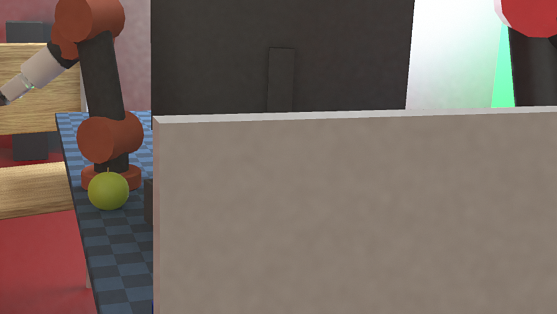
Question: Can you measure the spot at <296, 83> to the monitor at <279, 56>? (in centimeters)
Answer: My estimate is 8 centimetres.

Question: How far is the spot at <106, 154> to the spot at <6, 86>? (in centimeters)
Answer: ~29 centimetres

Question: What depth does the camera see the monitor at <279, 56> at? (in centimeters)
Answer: It's 145 centimetres away.

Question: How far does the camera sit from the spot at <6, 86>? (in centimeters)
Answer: The camera is 139 centimetres from the spot at <6, 86>.

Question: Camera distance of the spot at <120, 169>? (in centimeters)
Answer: It's roughly 133 centimetres from the lens.

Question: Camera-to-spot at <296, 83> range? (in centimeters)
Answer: Somewhere near 149 centimetres.

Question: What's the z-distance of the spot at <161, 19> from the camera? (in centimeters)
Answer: Depth: 145 centimetres.

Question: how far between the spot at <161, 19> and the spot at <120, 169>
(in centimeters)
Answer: approx 35 centimetres

